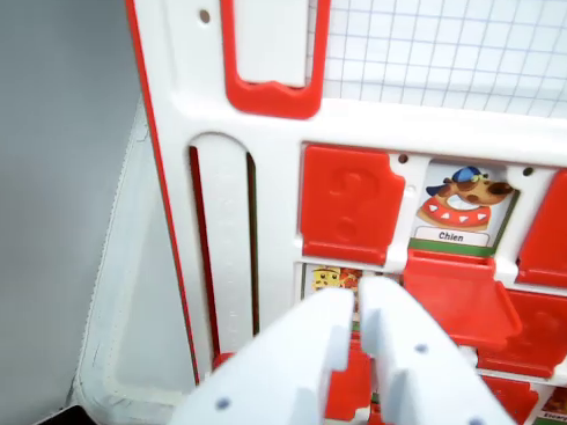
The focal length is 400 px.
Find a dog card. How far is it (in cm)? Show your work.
Location: (466, 200)
Endpoints: (420, 203), (508, 214)
Apparent size = sqrt((508 - 420)^2 + (214 - 203)^2) = 89 px
Actual size ≈ 2.5 cm
Depth = focal length * actual size / apparent size = 400 * 2.5 / 89 = 11.2 cm
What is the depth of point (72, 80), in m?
0.176
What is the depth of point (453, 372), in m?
0.068
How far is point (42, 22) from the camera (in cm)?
15.4
